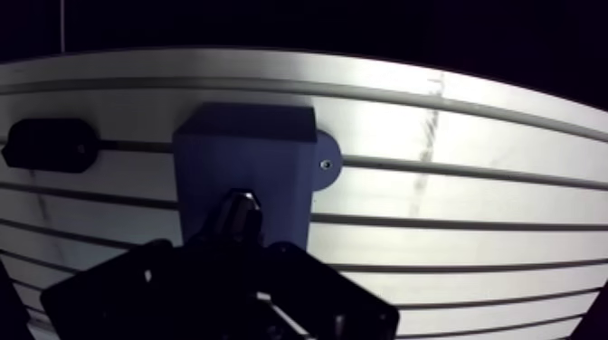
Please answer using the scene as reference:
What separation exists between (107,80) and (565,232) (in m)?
0.443

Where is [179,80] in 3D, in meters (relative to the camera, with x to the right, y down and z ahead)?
(-0.085, -0.070, 0.228)

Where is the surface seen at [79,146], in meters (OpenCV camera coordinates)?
(-0.175, -0.026, 0.234)

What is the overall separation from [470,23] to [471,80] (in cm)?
4.2

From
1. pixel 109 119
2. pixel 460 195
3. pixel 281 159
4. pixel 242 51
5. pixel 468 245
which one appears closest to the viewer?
pixel 281 159

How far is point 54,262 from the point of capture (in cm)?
30.6

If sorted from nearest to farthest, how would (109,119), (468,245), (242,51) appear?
(242,51)
(109,119)
(468,245)

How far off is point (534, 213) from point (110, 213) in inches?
15.12

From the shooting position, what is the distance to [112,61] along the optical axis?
21.5 centimetres

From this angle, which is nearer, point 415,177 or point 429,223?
point 415,177

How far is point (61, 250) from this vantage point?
0.975ft

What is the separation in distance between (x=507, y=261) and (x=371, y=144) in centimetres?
19.3

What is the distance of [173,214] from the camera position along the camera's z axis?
27.2 cm

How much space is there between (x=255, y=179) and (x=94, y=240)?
220mm

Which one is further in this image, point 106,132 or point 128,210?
point 128,210

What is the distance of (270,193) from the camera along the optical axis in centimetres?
18.0

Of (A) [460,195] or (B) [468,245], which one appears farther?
(B) [468,245]

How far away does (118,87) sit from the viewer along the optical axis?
228 millimetres

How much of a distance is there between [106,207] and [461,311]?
36.6 centimetres

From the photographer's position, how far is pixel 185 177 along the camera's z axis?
176 mm

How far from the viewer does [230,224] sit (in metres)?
0.149

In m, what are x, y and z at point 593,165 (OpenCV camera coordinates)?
(0.279, -0.013, 0.243)

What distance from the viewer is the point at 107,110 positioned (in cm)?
23.2
